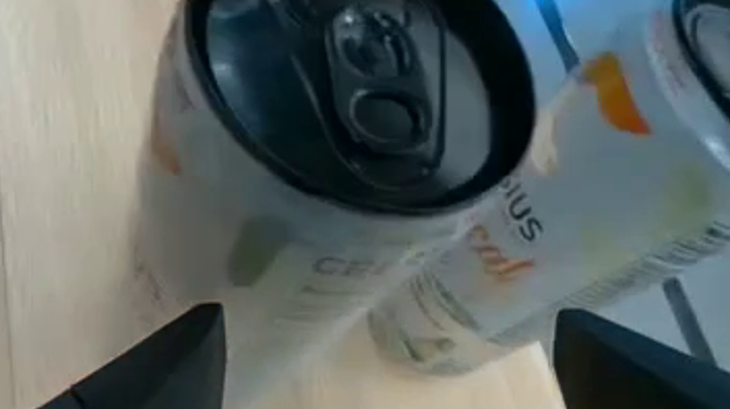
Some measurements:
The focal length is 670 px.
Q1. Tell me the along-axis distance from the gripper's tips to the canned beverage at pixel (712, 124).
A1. Roughly 1.1 in ahead of the tips.

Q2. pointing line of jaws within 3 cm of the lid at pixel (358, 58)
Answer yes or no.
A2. no

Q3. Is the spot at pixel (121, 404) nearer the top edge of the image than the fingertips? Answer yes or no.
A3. No.

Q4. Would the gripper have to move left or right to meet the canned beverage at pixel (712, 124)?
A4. Right, that's it.

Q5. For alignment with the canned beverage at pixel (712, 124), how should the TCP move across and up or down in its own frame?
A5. Move the gripper 2.3 in right and 1.1 in up.

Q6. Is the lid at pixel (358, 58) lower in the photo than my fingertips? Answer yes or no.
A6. No.

